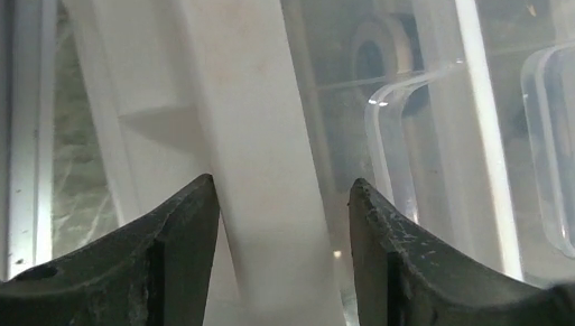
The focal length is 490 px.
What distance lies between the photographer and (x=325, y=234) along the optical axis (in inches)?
5.50

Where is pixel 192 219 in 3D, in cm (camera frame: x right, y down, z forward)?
(-2.2, 1.3, 11.4)

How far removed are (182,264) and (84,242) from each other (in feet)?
0.676

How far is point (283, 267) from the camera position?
0.136 metres

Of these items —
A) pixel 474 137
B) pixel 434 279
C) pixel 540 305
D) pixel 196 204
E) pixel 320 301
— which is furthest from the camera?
pixel 474 137

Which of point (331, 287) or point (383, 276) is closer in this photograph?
point (383, 276)

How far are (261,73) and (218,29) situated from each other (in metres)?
0.016

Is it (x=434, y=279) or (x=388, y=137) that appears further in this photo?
(x=388, y=137)

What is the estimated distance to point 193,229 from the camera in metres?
0.116

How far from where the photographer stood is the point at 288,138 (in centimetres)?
13.4

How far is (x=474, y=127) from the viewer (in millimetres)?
160

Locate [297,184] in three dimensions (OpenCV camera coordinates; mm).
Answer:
(3, 6, 136)

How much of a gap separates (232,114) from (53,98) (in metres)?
0.196

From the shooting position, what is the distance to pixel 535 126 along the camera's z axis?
0.183 meters

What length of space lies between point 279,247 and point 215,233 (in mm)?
20

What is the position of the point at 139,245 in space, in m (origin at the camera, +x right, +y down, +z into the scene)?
(-0.027, 0.015, 0.091)

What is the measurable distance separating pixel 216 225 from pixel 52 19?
0.205 metres

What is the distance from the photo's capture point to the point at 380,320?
9.3cm

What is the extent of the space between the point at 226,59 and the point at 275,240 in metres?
0.050

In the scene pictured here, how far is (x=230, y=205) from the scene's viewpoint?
130mm

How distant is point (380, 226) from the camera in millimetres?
102

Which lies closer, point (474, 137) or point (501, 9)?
point (474, 137)

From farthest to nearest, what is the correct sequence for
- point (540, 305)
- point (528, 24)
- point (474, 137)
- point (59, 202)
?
1. point (59, 202)
2. point (528, 24)
3. point (474, 137)
4. point (540, 305)
